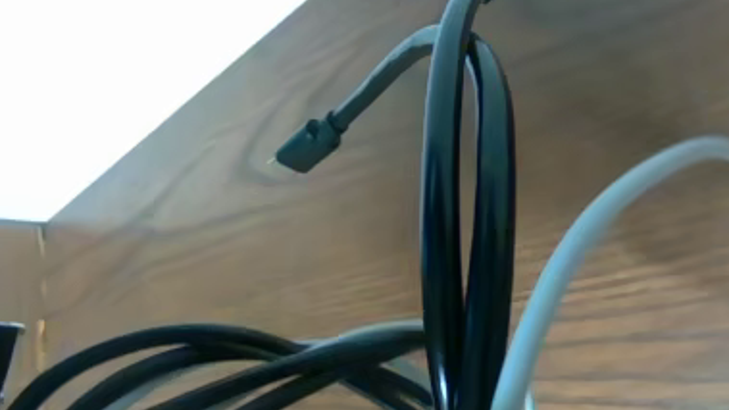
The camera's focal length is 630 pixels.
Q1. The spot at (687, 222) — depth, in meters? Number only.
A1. 0.255

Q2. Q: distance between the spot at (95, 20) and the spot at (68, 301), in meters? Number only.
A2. 0.465

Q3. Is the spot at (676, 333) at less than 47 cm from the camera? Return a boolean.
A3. True

